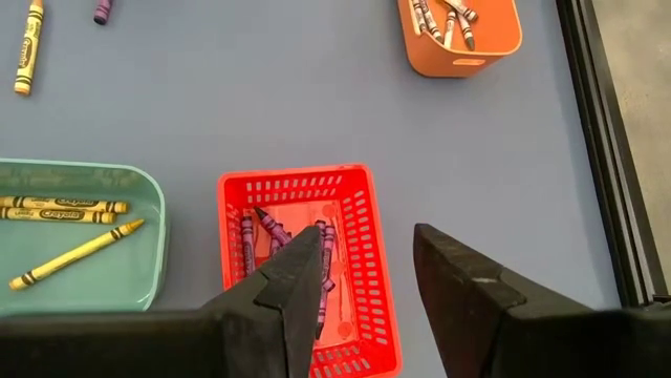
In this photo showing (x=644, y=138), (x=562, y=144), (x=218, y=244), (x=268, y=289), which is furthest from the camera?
(x=644, y=138)

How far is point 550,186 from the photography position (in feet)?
1.211

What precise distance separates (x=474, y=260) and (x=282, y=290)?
4.5cm

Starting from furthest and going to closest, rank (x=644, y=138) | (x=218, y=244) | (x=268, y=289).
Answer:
(x=644, y=138) → (x=218, y=244) → (x=268, y=289)

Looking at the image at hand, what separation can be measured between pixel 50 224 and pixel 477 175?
37.6cm

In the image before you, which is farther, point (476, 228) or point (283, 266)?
point (476, 228)

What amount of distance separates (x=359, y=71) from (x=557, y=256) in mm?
279

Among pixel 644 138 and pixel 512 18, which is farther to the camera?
pixel 644 138

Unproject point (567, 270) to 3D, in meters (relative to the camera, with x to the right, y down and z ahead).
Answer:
(0.241, 0.083, 0.348)

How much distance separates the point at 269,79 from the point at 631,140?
1.894 metres

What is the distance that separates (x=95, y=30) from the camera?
299 mm

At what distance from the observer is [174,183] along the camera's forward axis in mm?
284

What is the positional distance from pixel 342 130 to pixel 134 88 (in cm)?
18.7

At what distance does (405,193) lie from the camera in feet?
1.077

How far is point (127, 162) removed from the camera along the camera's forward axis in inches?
11.00

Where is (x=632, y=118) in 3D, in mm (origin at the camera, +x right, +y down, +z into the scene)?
(1411, -334, 1592)

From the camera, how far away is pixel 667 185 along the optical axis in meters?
1.539

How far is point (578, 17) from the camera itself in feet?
1.379

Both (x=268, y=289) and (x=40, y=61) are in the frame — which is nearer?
(x=268, y=289)

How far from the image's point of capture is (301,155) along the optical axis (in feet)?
1.031

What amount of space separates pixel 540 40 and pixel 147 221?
0.479m

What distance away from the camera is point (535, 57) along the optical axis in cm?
41.0

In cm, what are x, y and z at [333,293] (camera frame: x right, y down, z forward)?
(0.1, 8.8, 28.9)
